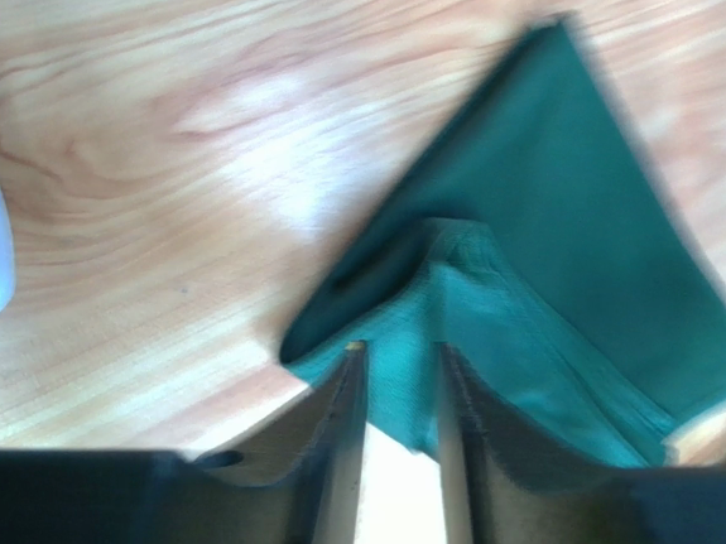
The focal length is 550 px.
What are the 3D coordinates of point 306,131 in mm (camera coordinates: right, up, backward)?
(-18, 45, -178)

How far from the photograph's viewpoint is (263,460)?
72 mm

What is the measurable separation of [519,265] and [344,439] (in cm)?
15.7

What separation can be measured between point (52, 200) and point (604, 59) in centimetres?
20.2

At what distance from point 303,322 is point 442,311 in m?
0.05

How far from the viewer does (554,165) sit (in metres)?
0.22

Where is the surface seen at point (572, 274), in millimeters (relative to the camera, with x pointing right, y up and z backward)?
(96, -1, -243)

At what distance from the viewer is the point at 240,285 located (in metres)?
0.18

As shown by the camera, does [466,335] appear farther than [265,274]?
Yes

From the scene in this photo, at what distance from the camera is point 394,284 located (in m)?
0.21

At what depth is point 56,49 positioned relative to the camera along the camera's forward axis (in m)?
0.15

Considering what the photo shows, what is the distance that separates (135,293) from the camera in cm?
17.3

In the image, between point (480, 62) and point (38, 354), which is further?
point (480, 62)

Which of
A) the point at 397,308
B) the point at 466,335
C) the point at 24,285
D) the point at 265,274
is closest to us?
the point at 24,285

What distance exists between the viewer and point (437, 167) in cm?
19.9

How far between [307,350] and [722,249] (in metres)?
0.23

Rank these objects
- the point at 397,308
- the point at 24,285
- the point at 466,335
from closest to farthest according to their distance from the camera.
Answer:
1. the point at 24,285
2. the point at 397,308
3. the point at 466,335

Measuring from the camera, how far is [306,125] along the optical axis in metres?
0.18

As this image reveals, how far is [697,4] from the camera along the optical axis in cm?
22.4

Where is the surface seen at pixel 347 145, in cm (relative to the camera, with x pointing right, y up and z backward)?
(-0.5, 4.2, -18.4)

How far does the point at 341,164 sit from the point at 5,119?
0.304ft

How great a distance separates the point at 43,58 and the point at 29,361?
0.09 meters

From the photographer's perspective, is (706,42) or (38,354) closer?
(38,354)
